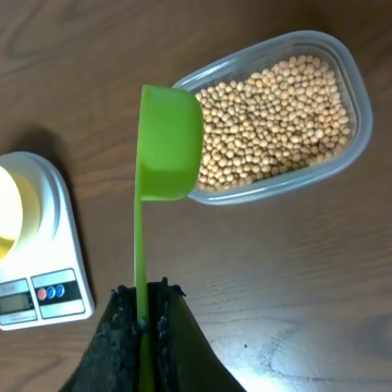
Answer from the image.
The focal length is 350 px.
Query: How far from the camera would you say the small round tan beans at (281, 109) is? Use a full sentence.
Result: The small round tan beans at (281, 109) have a depth from the camera of 31.9 centimeters.
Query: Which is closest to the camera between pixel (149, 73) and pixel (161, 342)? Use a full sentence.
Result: Between pixel (149, 73) and pixel (161, 342), the one that comes first in depth is pixel (161, 342).
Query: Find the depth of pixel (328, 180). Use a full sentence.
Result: The camera depth at pixel (328, 180) is 35.0 centimeters.
